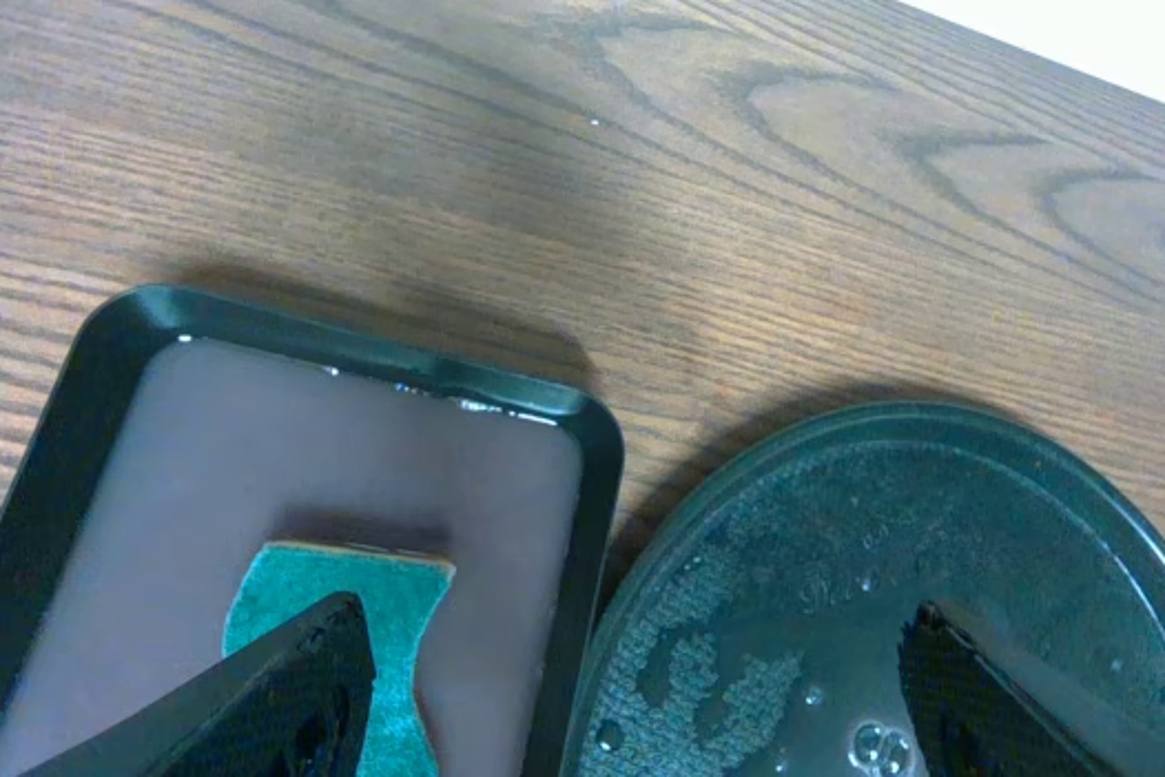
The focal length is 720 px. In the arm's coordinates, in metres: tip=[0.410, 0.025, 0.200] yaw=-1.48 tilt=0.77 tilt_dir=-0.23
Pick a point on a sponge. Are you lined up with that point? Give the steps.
Sponge: pixel (401, 589)
Going straight down, the gripper lands at: (477, 594)
Error right in the picture ≈ -0.029 m
Error up in the picture ≈ 0.002 m
Picture right, in the arm's axes = (cos(yaw), sin(yaw)) = (cos(-1.48), sin(-1.48)) = (0.091, -0.996)
Picture up, in the arm's axes = (-sin(yaw), cos(yaw)) = (0.996, 0.091)
Move = error right · picture right + error up · picture up = -0.029 · (0.091, -0.996) + 0.002 · (0.996, 0.091) = (-0.001, 0.029) m
Goal = tip + move = (0.410, 0.025) + (-0.001, 0.029) = (0.409, 0.054) m
Length of the move = √((-0.001)² + 0.029²) = 0.029 m
Lined up (within 0.02 m)? 0.029 ≥ 0.02, so no
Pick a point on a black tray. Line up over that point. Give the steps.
Black tray: pixel (588, 512)
Going straight down, the gripper lands at: (477, 594)
Error right in the picture ≈ 0.041 m
Error up in the picture ≈ 0.033 m
Picture right, in the arm's axes = (cos(yaw), sin(yaw)) = (cos(-1.48), sin(-1.48)) = (0.091, -0.996)
Picture up, in the arm's axes = (-sin(yaw), cos(yaw)) = (0.996, 0.091)
Move = error right · picture right + error up · picture up = 0.041 · (0.091, -0.996) + 0.033 · (0.996, 0.091) = (0.037, -0.038) m
Goal = tip + move = (0.410, 0.025) + (0.037, -0.038) = (0.447, -0.013) m
Length of the move = √(0.037² + (-0.038)²) = 0.053 m
Already lined up (within 0.02 m)? 0.053 ≥ 0.02, so no
